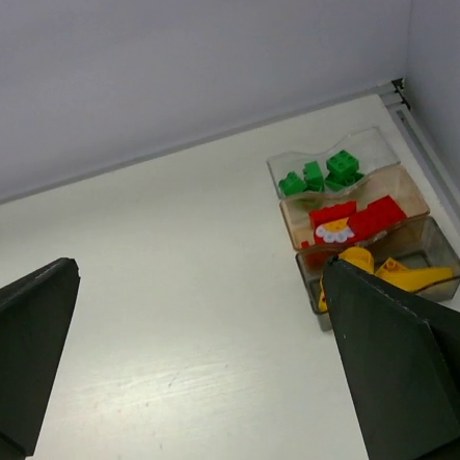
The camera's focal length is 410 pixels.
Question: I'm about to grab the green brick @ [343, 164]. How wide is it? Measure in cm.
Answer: 3.9

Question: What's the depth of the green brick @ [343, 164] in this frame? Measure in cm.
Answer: 56.1

